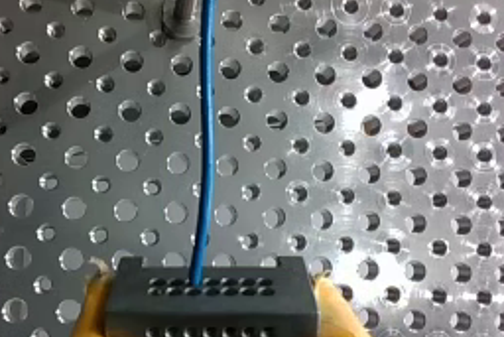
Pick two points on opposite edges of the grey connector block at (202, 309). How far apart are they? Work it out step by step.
True size ~ 4.1 cm
Opposite edges: (106, 311), (315, 308)
Size in the image = sqrt((315 - 106)**2 + (311 - 308)**2) = 209 px
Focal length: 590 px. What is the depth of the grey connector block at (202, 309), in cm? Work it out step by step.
Distance from the camera = focal length * true size / size in the image = 590 * 4.1 / 209 = 11.6 cm
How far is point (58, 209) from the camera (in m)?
0.231
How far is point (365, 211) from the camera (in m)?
0.247
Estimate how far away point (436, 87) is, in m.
0.254
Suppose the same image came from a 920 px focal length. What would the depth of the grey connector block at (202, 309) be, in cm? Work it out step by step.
Distance from the camera = focal length * true size / size in the image = 920 * 4.1 / 209 = 18.0 cm
